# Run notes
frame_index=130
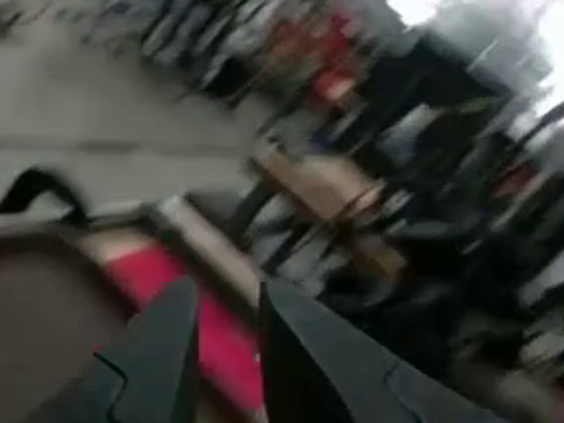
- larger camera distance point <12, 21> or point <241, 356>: Point <12, 21>
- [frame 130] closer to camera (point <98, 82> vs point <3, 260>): Point <3, 260>
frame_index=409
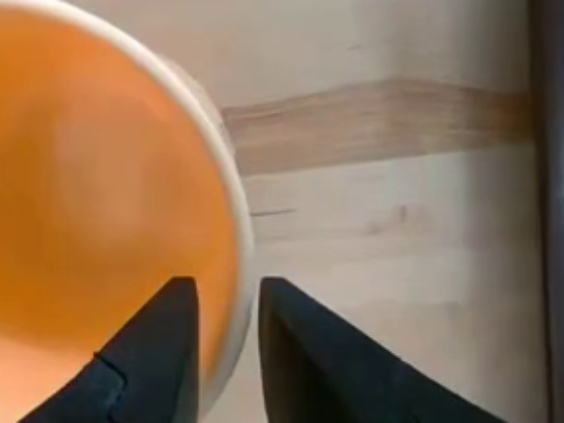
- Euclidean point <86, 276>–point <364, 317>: 0.3 ft
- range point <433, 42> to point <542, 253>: 0.2 ft
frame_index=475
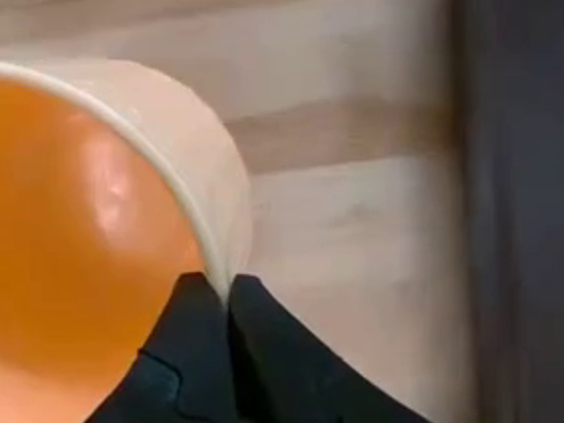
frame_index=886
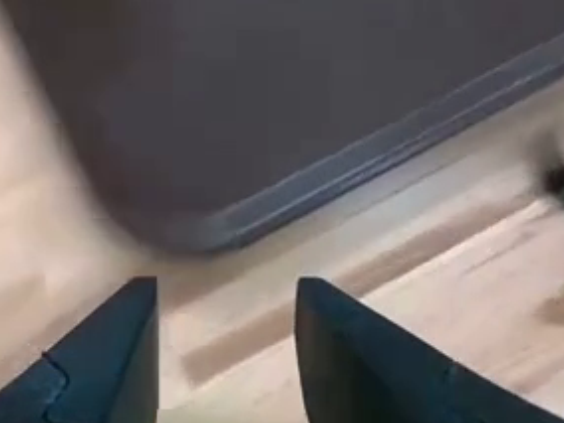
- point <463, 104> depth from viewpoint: 1.3 ft
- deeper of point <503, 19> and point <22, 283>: Point <503, 19>
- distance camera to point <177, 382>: 1.2 ft
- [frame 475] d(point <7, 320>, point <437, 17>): 0.5 ft
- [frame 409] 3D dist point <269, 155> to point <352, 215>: 0.1 ft
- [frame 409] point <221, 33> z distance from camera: 0.6 ft
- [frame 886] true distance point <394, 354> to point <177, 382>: 1.0 ft
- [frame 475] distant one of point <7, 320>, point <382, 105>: Point <382, 105>
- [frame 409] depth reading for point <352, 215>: 0.6 ft
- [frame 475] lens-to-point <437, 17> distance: 0.7 ft
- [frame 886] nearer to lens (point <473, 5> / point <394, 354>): Point <394, 354>
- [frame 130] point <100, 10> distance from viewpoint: 15.6 ft
